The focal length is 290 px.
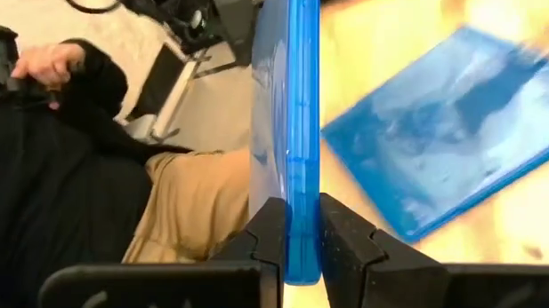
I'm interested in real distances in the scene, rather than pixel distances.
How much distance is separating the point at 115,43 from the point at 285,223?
7.834 ft

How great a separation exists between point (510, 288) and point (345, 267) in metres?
0.039

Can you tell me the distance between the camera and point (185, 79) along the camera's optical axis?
7.993 feet

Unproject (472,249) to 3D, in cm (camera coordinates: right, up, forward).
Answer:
(13.1, -6.4, 19.2)

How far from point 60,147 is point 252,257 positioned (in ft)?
2.249

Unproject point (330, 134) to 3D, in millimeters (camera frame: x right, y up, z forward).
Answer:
(56, 20, 293)

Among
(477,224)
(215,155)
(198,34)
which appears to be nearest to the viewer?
(477,224)

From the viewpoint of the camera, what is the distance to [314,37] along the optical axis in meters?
0.113

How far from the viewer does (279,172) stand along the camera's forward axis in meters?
0.106

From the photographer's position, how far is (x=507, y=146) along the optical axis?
205 millimetres

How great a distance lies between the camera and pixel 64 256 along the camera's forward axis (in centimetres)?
53.1

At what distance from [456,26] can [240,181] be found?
47.1cm

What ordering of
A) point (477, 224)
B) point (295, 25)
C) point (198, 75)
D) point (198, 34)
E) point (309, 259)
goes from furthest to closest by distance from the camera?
point (198, 75) > point (198, 34) > point (477, 224) > point (295, 25) > point (309, 259)

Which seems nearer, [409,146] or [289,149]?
[289,149]

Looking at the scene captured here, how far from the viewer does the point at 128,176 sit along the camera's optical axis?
0.693 metres

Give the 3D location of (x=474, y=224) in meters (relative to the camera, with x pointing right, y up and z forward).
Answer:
(0.137, -0.048, 0.198)

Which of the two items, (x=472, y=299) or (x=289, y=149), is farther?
(x=289, y=149)

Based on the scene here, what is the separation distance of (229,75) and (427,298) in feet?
7.131

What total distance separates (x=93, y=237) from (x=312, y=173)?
62.6 centimetres

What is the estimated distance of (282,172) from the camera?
0.334ft

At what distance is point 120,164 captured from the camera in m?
0.701

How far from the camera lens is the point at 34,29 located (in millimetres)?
1643

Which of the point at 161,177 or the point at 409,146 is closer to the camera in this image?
the point at 409,146
